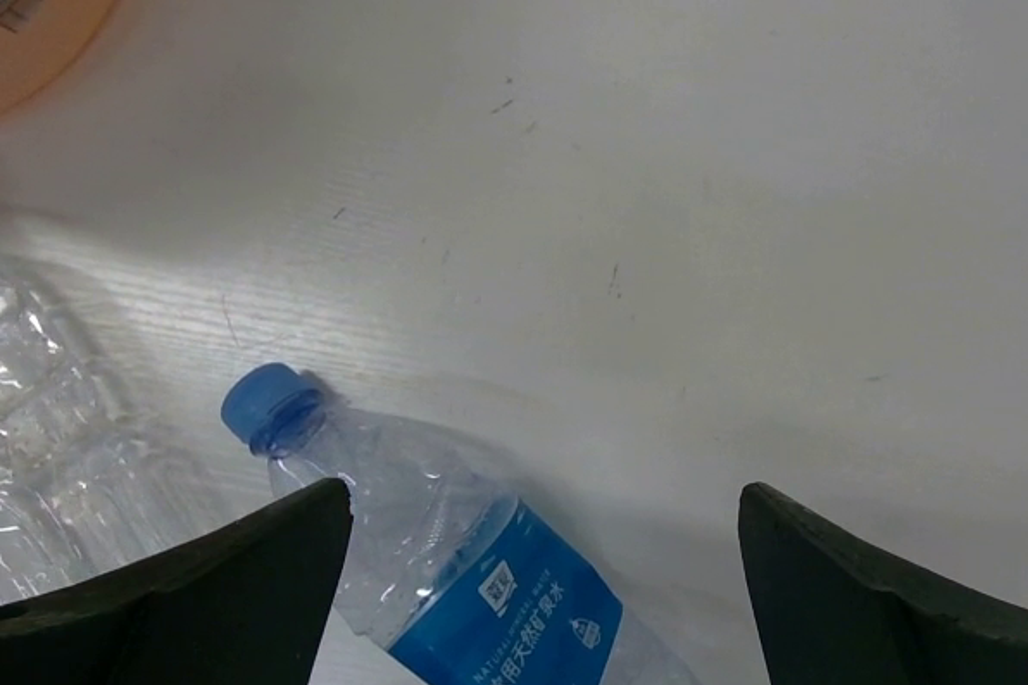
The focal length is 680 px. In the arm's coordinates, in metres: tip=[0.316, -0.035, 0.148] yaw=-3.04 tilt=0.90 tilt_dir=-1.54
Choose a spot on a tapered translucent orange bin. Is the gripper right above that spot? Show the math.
Tapered translucent orange bin: pixel (43, 33)
Spot straight below the gripper: (529, 464)
Gap right in the picture ~ -0.175 m
Gap up in the picture ~ 0.157 m
Picture right, in the arm's axes = (cos(yaw), sin(yaw)) = (cos(-3.04), sin(-3.04)) = (-0.995, -0.101)
Picture up, in the arm's axes = (-sin(yaw), cos(yaw)) = (0.101, -0.995)
Move = gap right * picture right + gap up * picture up = -0.175 * (-0.995, -0.101) + 0.157 * (0.101, -0.995) = (0.190, -0.139) m
New position = tip + move = (0.316, -0.035) + (0.190, -0.139) = (0.506, -0.174) m
Distance to move = sqrt(0.190**2 + (-0.139)**2) = 0.235 m
Lined up (within 0.02 m)? 0.235 >= 0.02, so no
